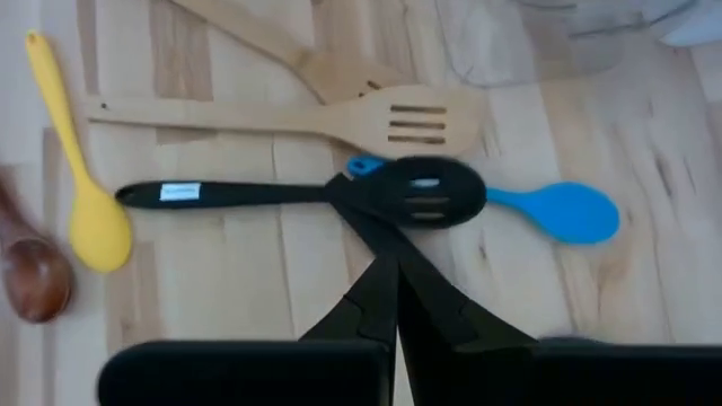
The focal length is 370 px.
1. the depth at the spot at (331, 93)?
The photo places the spot at (331, 93) at a depth of 287 millimetres.
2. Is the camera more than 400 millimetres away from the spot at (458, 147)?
No
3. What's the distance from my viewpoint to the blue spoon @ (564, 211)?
Along the camera's viewing axis, the blue spoon @ (564, 211) is 266 millimetres out.
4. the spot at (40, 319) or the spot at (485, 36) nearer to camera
Of the spot at (40, 319) and the spot at (485, 36), nearest the camera position is the spot at (40, 319).
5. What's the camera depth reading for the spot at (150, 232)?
The spot at (150, 232) lies at roughly 274 millimetres from the camera.
